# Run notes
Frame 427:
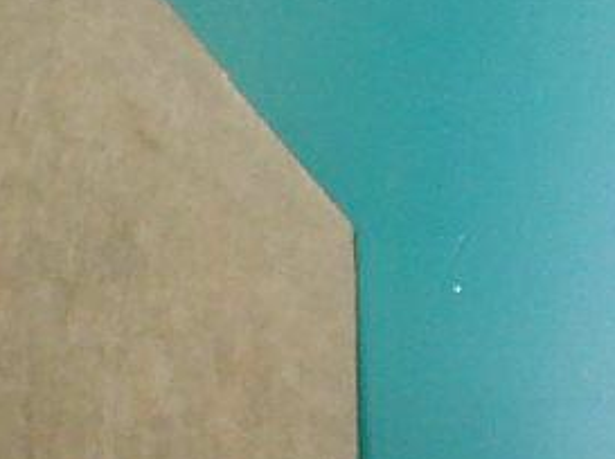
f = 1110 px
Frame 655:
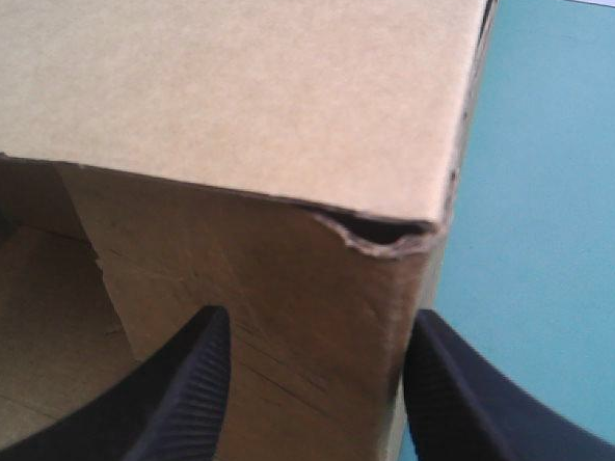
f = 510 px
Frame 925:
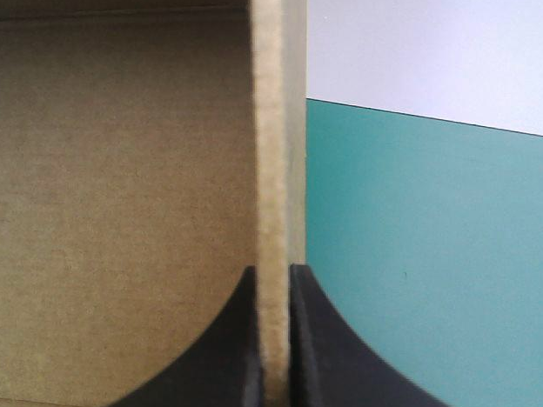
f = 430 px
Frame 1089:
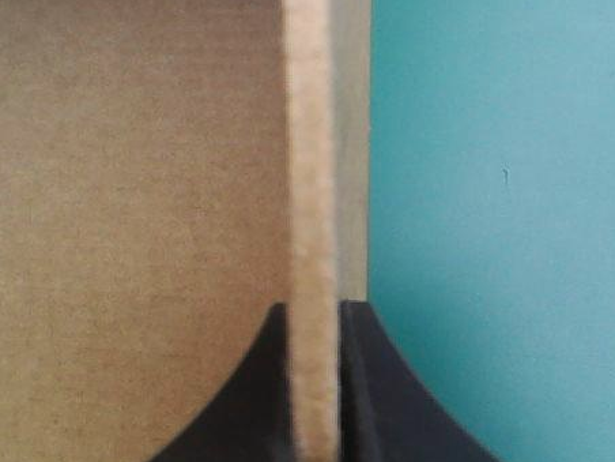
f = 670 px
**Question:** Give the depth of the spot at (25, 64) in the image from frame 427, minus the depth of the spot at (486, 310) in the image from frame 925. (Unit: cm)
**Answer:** -30

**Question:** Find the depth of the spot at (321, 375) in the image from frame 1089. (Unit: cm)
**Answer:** 8

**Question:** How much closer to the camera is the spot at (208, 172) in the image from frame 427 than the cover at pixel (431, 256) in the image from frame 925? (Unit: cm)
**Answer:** 30

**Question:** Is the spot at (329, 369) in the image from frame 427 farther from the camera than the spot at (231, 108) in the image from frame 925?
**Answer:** yep

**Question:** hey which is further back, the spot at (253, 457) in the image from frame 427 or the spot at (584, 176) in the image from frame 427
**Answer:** spot at (584, 176) in the image from frame 427

